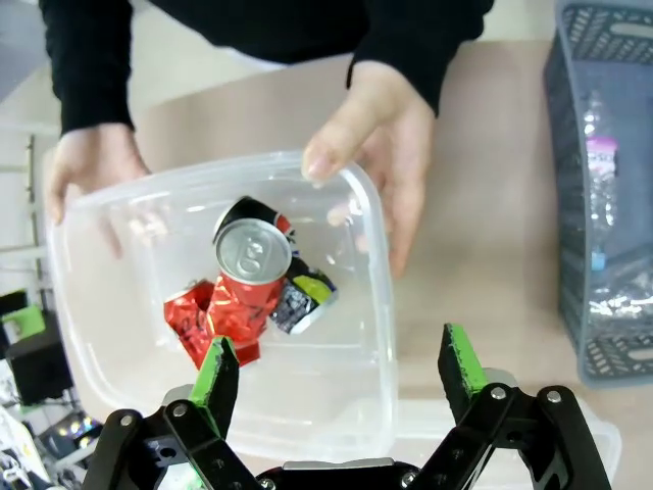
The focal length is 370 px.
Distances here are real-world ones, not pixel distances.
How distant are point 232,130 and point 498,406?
42.9cm

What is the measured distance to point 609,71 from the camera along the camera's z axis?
10.79 inches

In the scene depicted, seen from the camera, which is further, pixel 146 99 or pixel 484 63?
pixel 146 99

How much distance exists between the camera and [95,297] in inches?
13.17

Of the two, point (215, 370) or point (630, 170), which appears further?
point (630, 170)

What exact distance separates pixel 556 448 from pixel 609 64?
1.313ft

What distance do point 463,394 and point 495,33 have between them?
1.380 meters

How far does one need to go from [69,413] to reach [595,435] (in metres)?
2.762

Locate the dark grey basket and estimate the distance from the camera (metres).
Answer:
(571,154), 0.245 metres

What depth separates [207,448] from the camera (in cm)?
7.9

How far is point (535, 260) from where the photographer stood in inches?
13.25

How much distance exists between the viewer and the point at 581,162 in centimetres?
21.8

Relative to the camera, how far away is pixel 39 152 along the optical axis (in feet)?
6.374

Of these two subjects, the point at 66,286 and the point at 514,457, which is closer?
the point at 66,286

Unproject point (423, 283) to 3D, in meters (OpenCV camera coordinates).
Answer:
(0.102, 0.032, 0.381)

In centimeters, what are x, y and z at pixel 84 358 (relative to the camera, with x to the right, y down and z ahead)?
(-25.4, 11.1, 31.8)

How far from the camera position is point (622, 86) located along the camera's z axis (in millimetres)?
271

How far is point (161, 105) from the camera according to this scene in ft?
1.539
